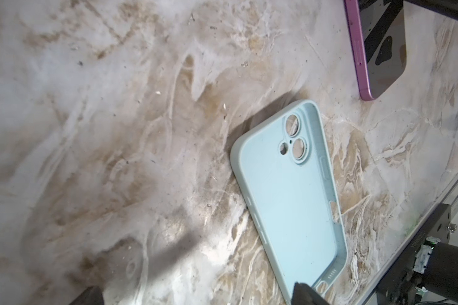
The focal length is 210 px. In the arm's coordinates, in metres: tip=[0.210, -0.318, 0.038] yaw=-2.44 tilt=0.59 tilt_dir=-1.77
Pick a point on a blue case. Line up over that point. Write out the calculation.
Blue case: pixel (286, 185)
Where the gripper would land: (172, 269)
Gap right in the picture ≈ 0.087 m
Gap up in the picture ≈ 0.041 m
Picture right, in the arm's axes = (cos(yaw), sin(yaw)) = (cos(-2.44), sin(-2.44)) = (-0.764, -0.645)
Picture up, in the arm's axes = (-sin(yaw), cos(yaw)) = (0.645, -0.764)
Move = gap right × picture right + gap up × picture up = 0.087 × (-0.764, -0.645) + 0.041 × (0.645, -0.764) = (-0.040, -0.087) m
Goal = tip + move = (0.210, -0.318) + (-0.040, -0.087) = (0.170, -0.405) m
Distance to move = √((-0.040)² + (-0.087)²) = 0.096 m
Already lined up (within 0.02 m)? 0.096 ≥ 0.02, so no
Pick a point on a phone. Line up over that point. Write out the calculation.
Phone: pixel (372, 4)
Where the gripper would land: (172, 269)
Gap right in the picture ≈ 0.166 m
Gap up in the picture ≈ 0.172 m
Picture right, in the arm's axes = (cos(yaw), sin(yaw)) = (cos(-2.44), sin(-2.44)) = (-0.764, -0.645)
Picture up, in the arm's axes = (-sin(yaw), cos(yaw)) = (0.645, -0.764)
Move = gap right × picture right + gap up × picture up = 0.166 × (-0.764, -0.645) + 0.172 × (0.645, -0.764) = (-0.016, -0.238) m
Goal = tip + move = (0.210, -0.318) + (-0.016, -0.238) = (0.194, -0.556) m
Distance to move = √((-0.016)² + (-0.238)²) = 0.239 m
Already lined up (within 0.02 m)? 0.239 ≥ 0.02, so no
